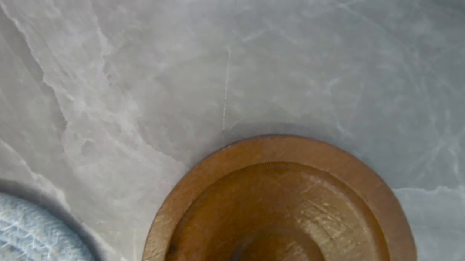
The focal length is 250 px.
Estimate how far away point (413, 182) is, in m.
0.109
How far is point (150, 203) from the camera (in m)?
0.108
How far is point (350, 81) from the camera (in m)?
0.105
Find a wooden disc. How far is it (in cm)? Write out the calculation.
Position in the image: (280, 205)
Edge pixels: (143, 254), (415, 254)
Apparent size = 415 - 143 = 272 px
True size ~ 10.9 cm
Depth = focal length * true size / apparent size = 250 * 10.9 / 272 = 10.0 cm
